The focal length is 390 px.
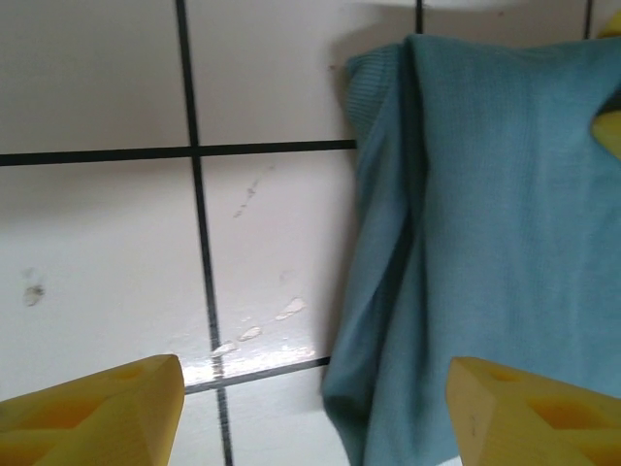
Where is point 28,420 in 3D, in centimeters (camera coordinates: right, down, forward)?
(-4.7, 3.1, 6.4)

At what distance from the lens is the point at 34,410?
6.6 cm

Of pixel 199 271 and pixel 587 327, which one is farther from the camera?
pixel 587 327

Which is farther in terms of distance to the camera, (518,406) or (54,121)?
(54,121)

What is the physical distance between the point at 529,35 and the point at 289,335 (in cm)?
18.5

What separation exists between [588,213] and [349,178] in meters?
0.111

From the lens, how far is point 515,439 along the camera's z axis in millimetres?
65

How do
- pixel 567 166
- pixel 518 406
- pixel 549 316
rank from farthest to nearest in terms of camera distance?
pixel 549 316 → pixel 567 166 → pixel 518 406

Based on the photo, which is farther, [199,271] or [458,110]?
[199,271]

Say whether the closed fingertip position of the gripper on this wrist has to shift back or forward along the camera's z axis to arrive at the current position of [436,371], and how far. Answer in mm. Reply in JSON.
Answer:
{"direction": "forward", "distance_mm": 57}

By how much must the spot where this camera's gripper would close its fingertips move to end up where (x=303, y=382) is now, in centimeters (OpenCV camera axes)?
(-0.4, 3.5, 8.8)

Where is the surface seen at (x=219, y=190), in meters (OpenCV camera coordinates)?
(-0.036, -0.018, 0.154)

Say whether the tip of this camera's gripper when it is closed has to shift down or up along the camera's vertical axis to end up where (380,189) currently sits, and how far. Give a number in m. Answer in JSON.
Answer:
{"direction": "up", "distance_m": 0.053}

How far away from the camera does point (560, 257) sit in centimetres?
17.4

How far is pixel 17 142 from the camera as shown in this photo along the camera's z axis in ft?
0.427

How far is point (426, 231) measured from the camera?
14.9cm

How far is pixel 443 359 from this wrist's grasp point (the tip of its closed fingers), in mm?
78

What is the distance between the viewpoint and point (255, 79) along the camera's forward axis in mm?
150

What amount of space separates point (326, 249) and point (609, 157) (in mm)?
128

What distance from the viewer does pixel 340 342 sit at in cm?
16.9

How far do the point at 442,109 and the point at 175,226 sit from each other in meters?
0.110

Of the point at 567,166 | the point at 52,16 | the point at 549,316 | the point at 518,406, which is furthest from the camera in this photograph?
the point at 549,316

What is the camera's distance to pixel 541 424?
0.061m

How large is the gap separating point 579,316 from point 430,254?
0.104m

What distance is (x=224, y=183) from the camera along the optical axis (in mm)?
154

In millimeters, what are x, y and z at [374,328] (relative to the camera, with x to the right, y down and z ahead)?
(29, 41, 168)

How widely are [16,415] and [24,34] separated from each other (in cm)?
12.3
